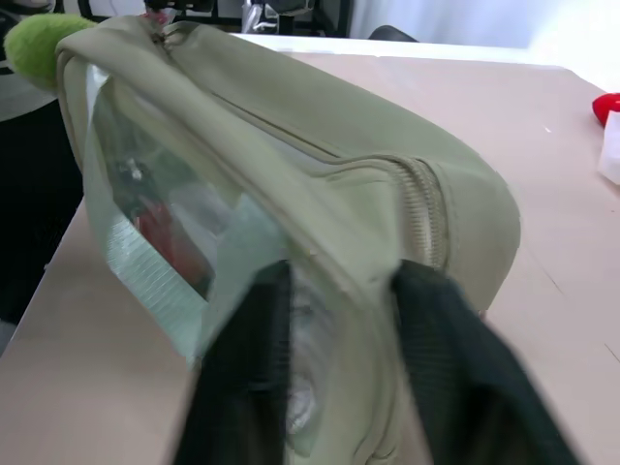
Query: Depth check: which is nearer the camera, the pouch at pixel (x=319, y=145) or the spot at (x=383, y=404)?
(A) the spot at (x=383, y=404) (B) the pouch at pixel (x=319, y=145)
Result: A
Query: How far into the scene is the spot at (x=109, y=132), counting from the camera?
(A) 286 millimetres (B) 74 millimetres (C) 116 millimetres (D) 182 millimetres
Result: D
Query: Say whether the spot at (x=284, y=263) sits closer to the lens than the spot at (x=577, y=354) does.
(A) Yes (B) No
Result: A
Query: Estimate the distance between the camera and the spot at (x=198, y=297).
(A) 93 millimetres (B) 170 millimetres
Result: B
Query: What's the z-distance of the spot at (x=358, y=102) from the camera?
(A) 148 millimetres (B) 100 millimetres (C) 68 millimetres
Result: A
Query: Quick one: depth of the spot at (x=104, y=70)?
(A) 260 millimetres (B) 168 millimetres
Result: B
